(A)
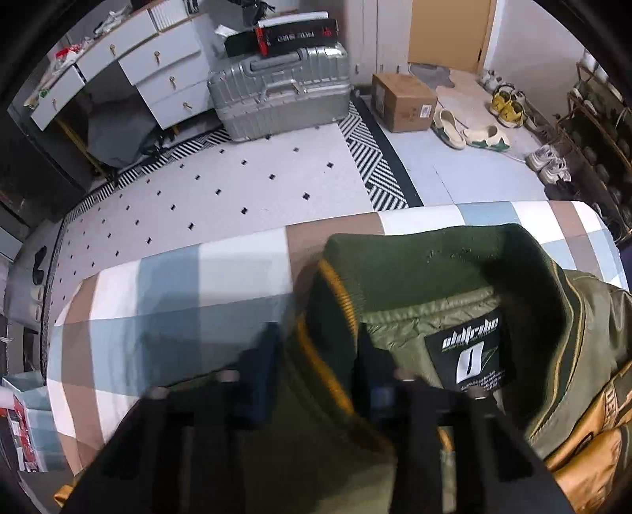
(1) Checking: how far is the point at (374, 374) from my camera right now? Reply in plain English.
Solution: Approximately 7.3cm.
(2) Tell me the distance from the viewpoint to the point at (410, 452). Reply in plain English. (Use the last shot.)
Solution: Looks like 4.2cm.
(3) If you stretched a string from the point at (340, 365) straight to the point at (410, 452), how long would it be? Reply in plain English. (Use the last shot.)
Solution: Estimated: 4.9cm.
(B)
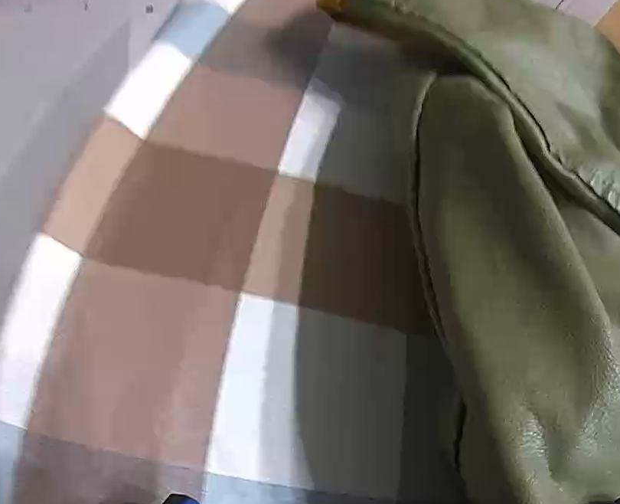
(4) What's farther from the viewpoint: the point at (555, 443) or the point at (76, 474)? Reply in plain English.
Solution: The farther one is the point at (76, 474).
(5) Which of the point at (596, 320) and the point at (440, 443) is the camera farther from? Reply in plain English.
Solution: The point at (440, 443), by depth.
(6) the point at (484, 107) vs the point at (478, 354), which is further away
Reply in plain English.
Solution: Looks like the point at (484, 107).
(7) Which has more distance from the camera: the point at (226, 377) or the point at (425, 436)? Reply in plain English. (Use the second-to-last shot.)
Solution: The point at (226, 377) is further.
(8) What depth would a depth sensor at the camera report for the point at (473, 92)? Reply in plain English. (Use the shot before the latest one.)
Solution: Maybe 84.5cm.
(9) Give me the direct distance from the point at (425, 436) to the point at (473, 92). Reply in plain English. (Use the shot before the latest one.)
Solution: My estimate is 151.4cm.
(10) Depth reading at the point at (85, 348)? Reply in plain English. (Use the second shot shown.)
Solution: Roughly 12.4cm.
